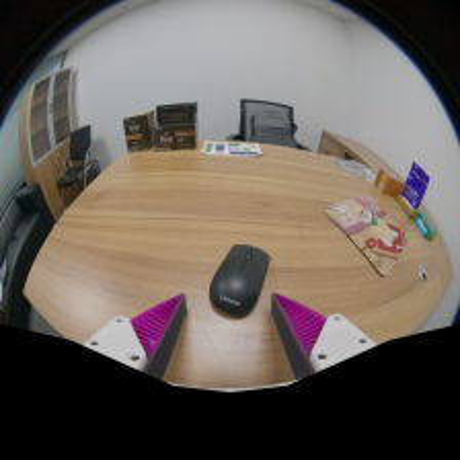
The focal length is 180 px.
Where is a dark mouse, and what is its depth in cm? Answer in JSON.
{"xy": [237, 284], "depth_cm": 19.9}
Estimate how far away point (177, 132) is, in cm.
51.6
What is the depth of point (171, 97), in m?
1.313
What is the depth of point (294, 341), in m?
0.085
